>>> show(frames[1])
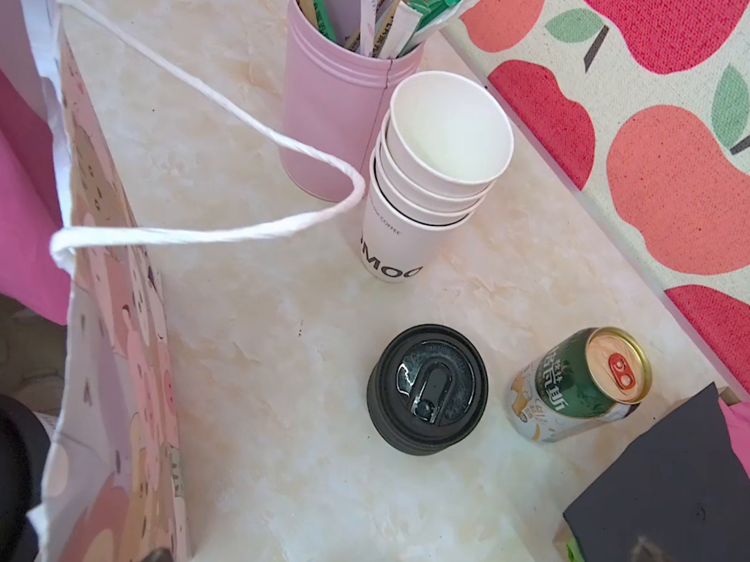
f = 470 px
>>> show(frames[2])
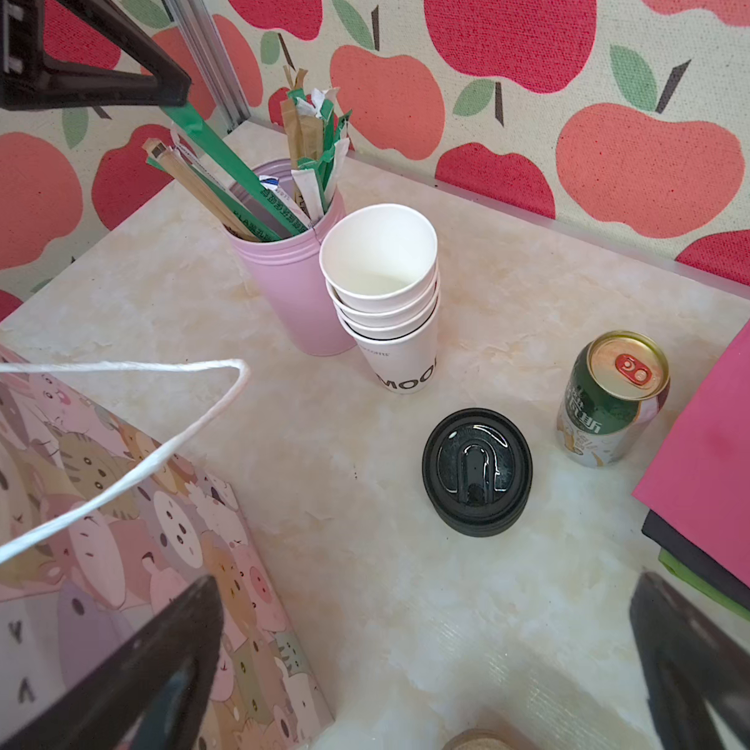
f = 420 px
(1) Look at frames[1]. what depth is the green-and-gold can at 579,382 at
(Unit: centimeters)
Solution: 32.6 cm
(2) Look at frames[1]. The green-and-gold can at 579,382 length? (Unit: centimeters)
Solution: 11.4 cm
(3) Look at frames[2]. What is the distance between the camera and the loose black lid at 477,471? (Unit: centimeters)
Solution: 32.5 cm
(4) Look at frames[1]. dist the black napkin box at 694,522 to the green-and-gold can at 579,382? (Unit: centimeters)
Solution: 16.3 cm
